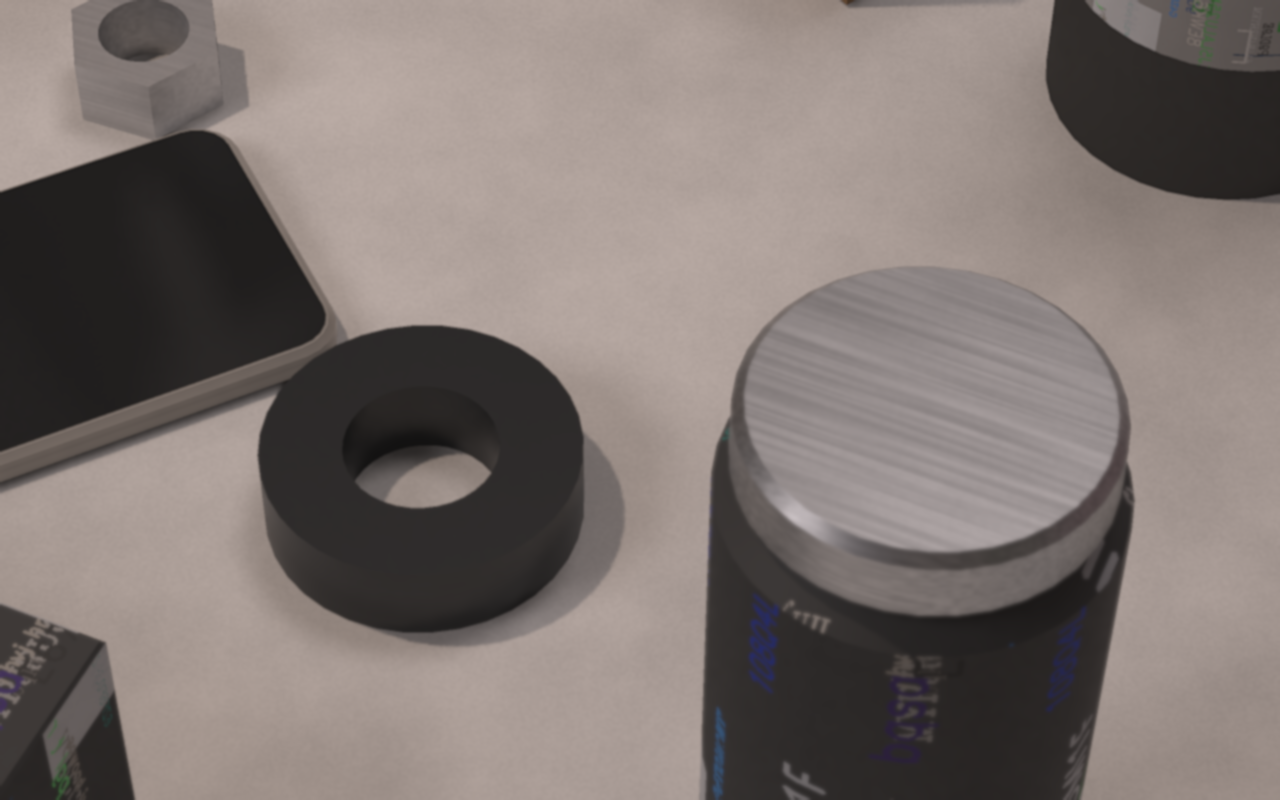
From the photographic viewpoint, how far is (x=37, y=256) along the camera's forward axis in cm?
73.9

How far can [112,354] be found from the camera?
721 mm

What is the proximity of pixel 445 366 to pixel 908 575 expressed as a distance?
21.7 cm

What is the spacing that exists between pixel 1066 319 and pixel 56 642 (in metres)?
0.189

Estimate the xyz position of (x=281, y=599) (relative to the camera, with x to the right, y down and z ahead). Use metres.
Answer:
(-0.072, 0.040, 0.689)

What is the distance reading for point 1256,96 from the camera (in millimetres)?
740

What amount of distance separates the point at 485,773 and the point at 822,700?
0.145 meters

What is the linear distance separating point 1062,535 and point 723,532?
0.180 feet

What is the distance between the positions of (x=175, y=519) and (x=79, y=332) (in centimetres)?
5.1

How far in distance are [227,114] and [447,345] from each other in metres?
0.104

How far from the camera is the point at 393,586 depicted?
673mm

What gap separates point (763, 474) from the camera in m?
0.514

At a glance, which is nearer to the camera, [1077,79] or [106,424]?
[106,424]

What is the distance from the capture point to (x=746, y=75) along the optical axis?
78.9 cm

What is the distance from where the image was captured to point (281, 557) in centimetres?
69.1

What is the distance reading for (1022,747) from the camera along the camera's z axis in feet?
1.777

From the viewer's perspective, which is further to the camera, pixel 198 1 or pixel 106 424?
pixel 198 1

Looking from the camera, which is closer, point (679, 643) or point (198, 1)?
point (679, 643)

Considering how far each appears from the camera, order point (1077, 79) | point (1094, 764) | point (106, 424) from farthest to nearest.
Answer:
point (1077, 79), point (106, 424), point (1094, 764)

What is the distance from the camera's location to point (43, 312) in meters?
0.729

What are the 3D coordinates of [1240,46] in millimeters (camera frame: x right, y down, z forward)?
(128, -76, 729)

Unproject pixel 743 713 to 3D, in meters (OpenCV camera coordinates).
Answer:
(0.017, 0.051, 0.552)

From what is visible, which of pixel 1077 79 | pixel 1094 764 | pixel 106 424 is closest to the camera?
pixel 1094 764
